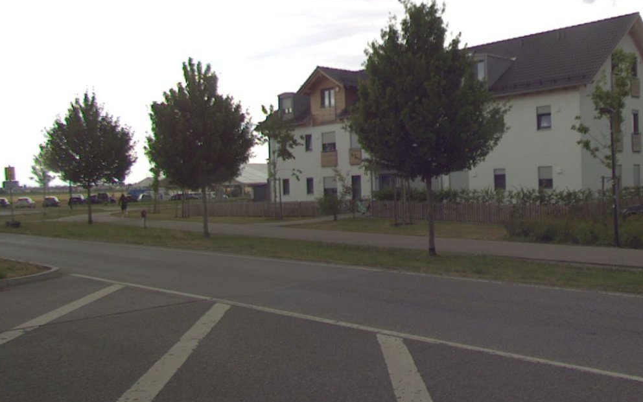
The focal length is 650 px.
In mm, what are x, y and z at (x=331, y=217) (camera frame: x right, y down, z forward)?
(677, 934, 38189)

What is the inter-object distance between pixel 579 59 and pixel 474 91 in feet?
54.0

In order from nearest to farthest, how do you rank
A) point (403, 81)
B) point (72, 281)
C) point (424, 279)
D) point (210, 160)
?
point (424, 279) < point (72, 281) < point (403, 81) < point (210, 160)

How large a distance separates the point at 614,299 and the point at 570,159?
22582 mm

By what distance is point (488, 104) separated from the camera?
17.4m

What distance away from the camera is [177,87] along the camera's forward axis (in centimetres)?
2626

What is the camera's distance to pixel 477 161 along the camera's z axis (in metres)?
17.4

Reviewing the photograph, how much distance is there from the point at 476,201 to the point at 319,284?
1953 cm

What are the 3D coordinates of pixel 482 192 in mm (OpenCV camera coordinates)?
(8512, -423, 33310)

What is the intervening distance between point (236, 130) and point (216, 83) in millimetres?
2000

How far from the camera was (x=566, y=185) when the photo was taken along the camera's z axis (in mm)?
29456

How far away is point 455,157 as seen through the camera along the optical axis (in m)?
16.9

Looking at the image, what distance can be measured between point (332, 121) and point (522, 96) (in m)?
14.6

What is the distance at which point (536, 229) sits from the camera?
21.1m

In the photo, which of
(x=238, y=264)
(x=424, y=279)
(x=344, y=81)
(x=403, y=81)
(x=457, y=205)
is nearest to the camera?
(x=424, y=279)

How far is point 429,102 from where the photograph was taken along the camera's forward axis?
632 inches

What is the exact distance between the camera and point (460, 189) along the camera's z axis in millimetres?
34564

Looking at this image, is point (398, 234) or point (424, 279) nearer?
point (424, 279)

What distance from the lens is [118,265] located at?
15.1m

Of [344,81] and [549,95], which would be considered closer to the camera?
[549,95]

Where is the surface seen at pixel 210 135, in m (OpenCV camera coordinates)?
(-4.19, -2.45, 25.77)

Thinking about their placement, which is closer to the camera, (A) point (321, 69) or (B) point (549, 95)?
(B) point (549, 95)

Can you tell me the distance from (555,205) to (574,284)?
16268mm
